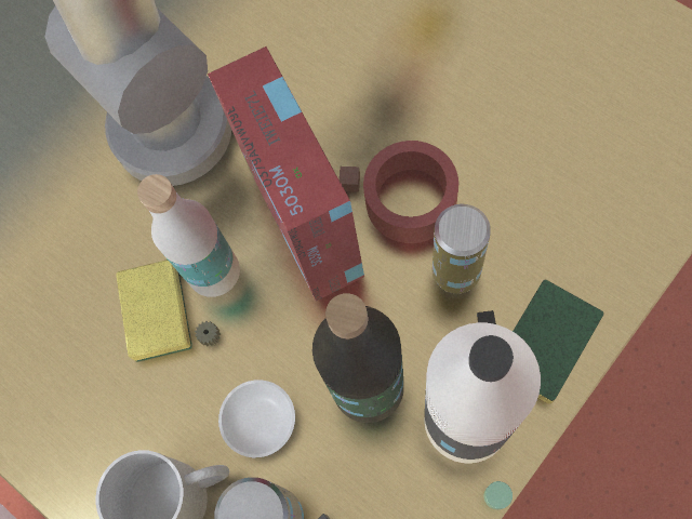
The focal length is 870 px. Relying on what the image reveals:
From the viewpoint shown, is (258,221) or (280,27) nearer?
(258,221)

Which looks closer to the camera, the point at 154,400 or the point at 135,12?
the point at 135,12

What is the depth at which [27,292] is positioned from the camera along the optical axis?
3.218 feet

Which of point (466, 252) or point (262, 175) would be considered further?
point (466, 252)

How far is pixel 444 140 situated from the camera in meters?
1.001

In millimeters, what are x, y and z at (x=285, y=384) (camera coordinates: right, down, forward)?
(-64, 132, 925)

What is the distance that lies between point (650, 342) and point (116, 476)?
45.36 inches

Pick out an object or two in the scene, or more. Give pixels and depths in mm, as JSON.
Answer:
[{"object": "gear", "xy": [208, 333], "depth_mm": 932}, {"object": "box", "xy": [291, 172], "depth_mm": 758}, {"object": "bottle", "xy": [189, 238], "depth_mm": 816}, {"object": "sponge", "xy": [152, 310], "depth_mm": 935}]

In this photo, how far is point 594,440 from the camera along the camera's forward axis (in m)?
1.615

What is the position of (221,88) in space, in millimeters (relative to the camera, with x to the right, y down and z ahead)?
(-113, -155, 790)

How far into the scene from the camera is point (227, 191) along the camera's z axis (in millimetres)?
1001

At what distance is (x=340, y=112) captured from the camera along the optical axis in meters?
1.022

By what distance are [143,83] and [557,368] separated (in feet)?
1.618

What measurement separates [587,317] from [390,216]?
0.749 feet

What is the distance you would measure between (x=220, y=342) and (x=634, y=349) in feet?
3.267

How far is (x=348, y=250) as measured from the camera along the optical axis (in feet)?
2.806

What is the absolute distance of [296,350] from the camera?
0.936 m

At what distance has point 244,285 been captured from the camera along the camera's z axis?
0.964m
